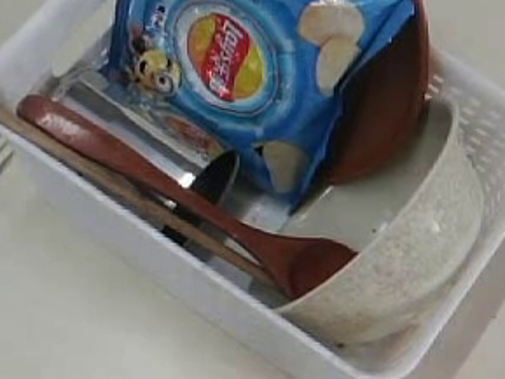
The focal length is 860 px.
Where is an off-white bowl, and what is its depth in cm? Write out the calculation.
Location: (409, 219)
Endpoints: (292, 320), (474, 169)
Size in the image = √((474 - 292)² + (320 - 169)²) = 236 px
Actual size ≈ 9.6 cm
Distance = focal length · actual size / size in the image = 860 · 9.6 / 236 = 35.0 cm
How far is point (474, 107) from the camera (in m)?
0.39
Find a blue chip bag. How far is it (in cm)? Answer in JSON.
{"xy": [243, 32], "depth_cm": 37.5}
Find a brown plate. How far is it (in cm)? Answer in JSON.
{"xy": [387, 93], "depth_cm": 38.9}
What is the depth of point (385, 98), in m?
0.39
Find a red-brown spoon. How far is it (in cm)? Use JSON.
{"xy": [297, 262], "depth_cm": 37.9}
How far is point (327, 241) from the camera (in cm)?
39.0
